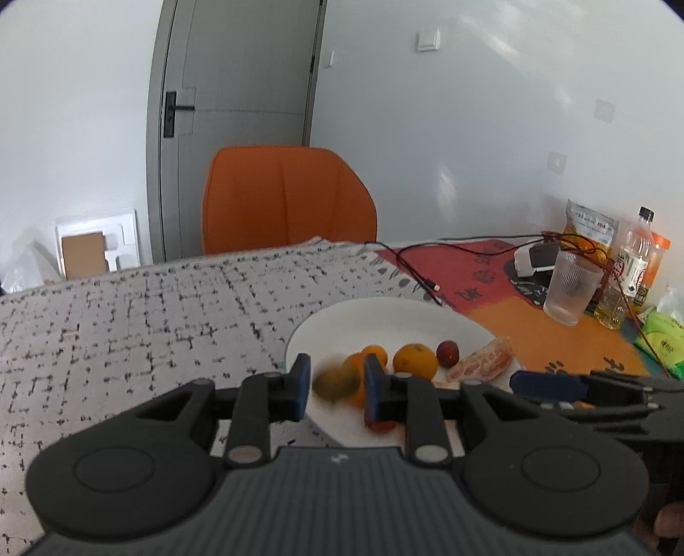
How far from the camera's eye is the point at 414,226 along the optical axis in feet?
3.654

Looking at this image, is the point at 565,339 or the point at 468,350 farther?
the point at 565,339

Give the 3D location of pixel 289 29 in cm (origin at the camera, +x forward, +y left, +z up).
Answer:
(128.5, 26.8, 138.1)

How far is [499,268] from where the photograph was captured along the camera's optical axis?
1.944 ft

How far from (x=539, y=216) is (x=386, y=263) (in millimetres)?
529

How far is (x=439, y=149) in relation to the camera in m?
0.953

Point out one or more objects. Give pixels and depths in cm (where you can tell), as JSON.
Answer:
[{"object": "ribbed glass", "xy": [571, 287]}, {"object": "orange chair", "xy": [291, 197], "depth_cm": 79.1}, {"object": "green tissue pack", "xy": [665, 338]}]

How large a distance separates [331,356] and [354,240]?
597 mm

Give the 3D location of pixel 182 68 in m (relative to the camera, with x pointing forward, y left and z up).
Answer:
(1.127, 0.756, 1.045)

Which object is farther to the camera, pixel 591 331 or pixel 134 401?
pixel 591 331

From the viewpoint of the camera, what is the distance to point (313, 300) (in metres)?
0.383

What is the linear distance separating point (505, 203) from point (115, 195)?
1.647 metres

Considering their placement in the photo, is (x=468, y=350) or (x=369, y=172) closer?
(x=468, y=350)

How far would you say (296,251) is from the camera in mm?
517

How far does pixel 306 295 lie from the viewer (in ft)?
1.277

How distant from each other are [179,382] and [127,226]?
1.475 meters

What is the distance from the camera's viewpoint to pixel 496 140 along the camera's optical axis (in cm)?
76.7

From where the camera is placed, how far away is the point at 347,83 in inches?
50.81
